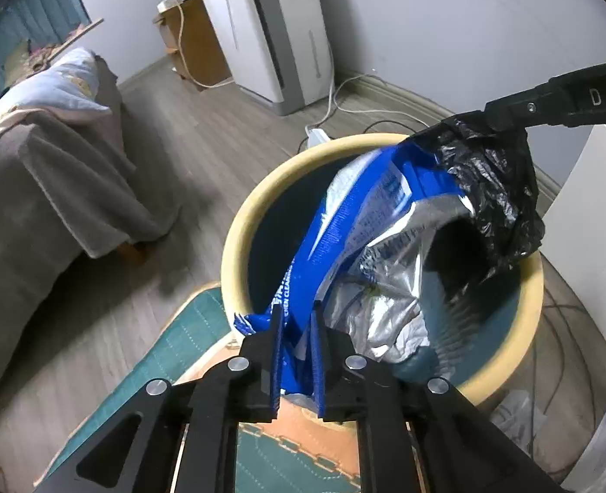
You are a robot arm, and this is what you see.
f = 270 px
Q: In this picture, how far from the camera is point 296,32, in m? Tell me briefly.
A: From the lens, point 296,32 is about 0.595 m away.
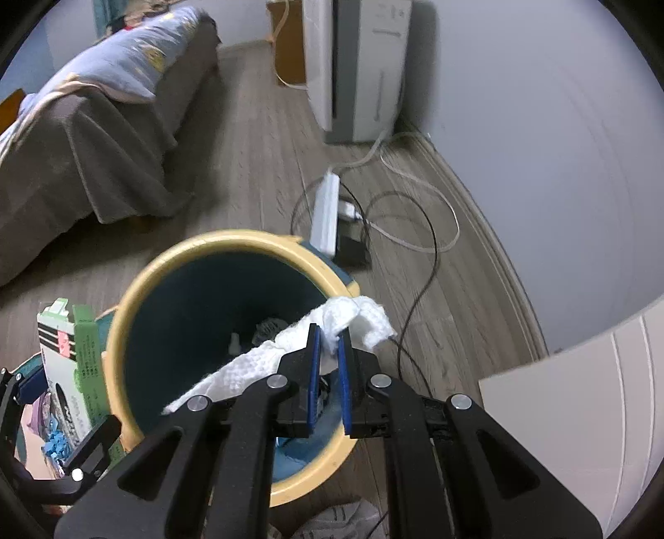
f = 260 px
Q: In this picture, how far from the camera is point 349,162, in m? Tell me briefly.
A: From the lens, point 349,162 is about 0.703 m away.
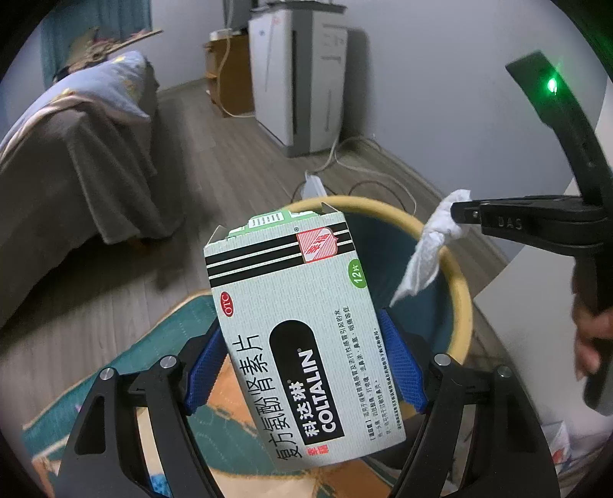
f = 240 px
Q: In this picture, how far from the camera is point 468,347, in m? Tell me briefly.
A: From the lens, point 468,347 is about 0.175 m away.
